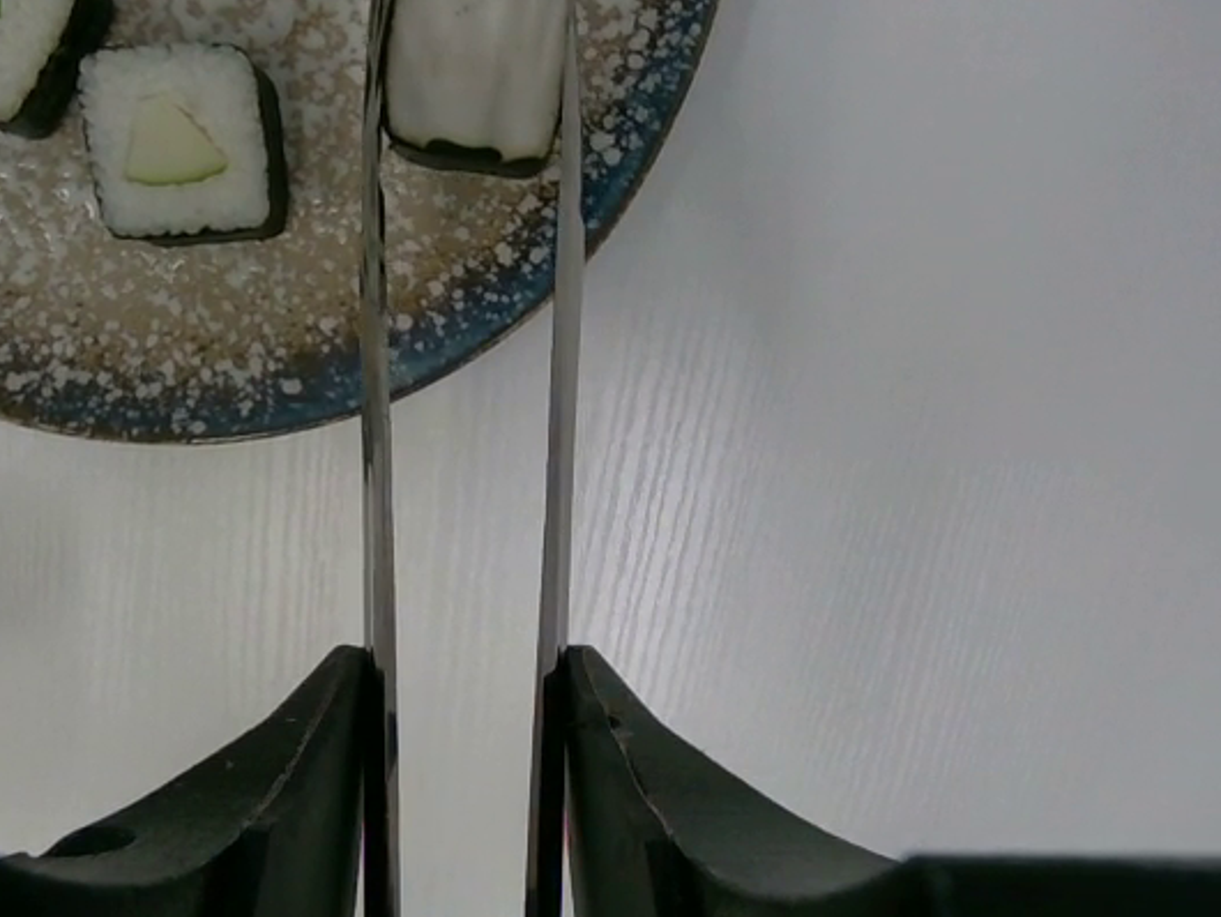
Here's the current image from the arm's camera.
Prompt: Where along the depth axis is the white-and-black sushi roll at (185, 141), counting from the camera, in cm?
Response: 20.3 centimetres

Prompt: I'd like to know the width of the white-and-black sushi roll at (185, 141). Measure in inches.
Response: 1.7 inches

